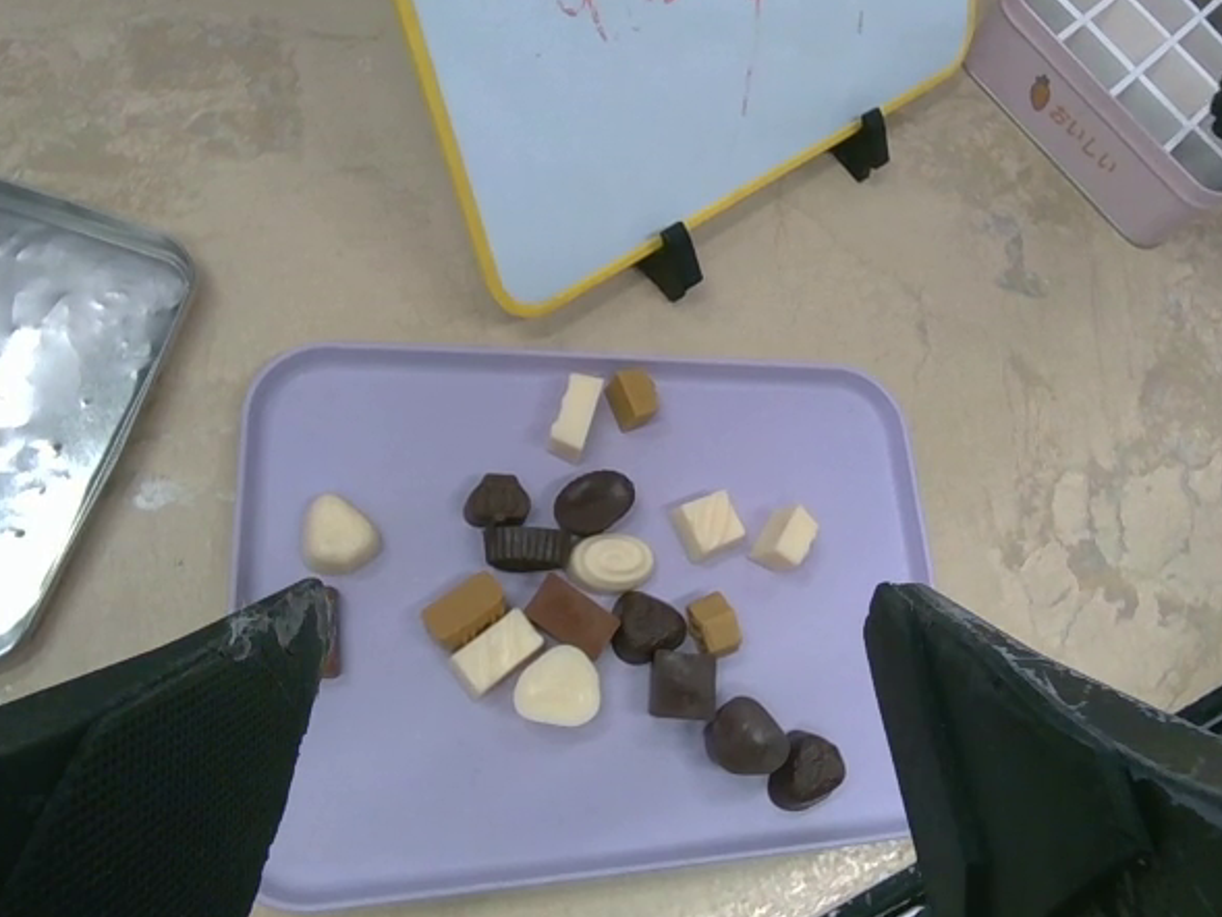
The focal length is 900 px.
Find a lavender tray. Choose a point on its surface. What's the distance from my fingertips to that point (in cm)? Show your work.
Where the fingertips would meet: pixel (617, 602), depth: about 14.8 cm
Lavender tray: pixel (459, 799), depth: about 34.4 cm
Ahead = object depth - fingertip depth = 34.4 - 14.8 = 19.6 cm
Right of the fingertips: about -7.2 cm
Down from the fingertips: about 11.0 cm
Distance = sqrt(ahead^2 + right^2 + down^2) = sqrt(19.6^2 + (-7.2)^2 + 11.0^2) = 23.6 cm
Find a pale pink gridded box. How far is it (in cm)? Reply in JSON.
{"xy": [1113, 38], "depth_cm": 54.1}
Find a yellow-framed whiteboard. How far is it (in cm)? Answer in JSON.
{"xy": [648, 73], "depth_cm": 38.2}
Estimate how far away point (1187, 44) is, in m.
0.560
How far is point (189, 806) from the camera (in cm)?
10.2
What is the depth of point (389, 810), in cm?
33.6
